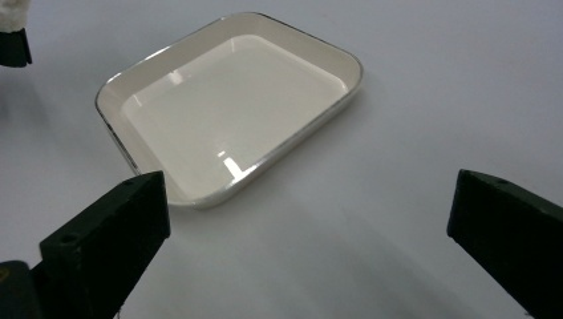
range the point at (15, 39) to the point at (388, 231) (metres)	0.24
the point at (414, 297) depth from viewpoint (metres)	0.12
real distance the point at (481, 205) to the point at (308, 198) (metres)	0.08
distance the point at (446, 51) to the point at (414, 297) (metres)	0.18
far object the point at (494, 154) vs the point at (446, 51)	point at (446, 51)
closer to viewer the point at (481, 205) vs the point at (308, 198)	point at (481, 205)
the point at (15, 39) camera range (metres)	0.17
